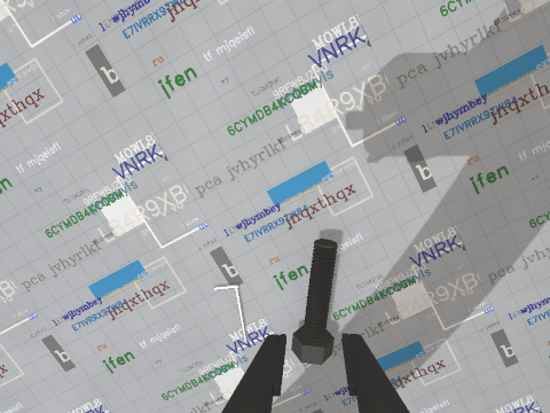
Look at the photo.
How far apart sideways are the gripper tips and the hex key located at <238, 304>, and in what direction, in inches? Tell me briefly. That's 2.6 inches to the left.
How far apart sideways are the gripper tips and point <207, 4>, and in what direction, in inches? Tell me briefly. That's 3.1 inches to the left.
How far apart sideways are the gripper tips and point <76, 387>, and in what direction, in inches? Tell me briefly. That's 8.9 inches to the left.
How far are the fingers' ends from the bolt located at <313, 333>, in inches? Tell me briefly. It measures 6.7 inches.
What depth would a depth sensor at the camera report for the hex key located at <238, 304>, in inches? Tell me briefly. 12.6 inches or so.
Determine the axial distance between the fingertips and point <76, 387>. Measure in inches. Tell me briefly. 6.9 inches.
